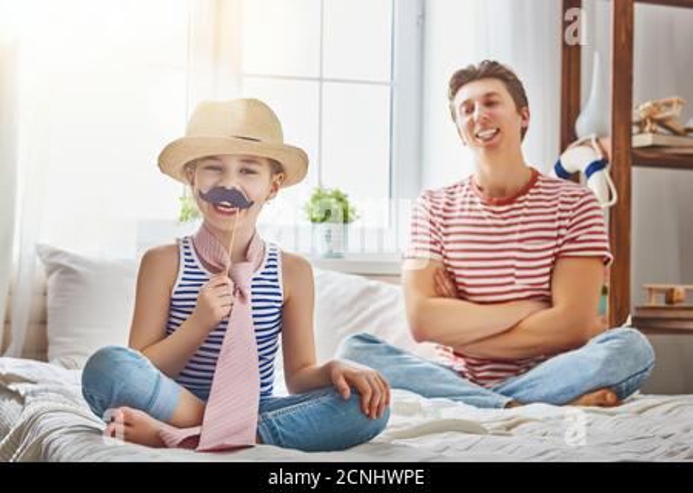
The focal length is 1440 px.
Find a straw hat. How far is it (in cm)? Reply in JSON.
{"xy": [233, 139], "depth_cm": 312.0}
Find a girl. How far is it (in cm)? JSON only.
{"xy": [208, 305], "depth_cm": 308.4}
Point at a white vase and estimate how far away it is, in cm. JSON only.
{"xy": [596, 105], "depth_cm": 419.4}
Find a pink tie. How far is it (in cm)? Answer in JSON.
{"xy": [230, 362], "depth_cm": 310.2}
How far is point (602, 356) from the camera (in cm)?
384.1
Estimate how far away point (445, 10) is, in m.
3.58
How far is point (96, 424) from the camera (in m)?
3.09
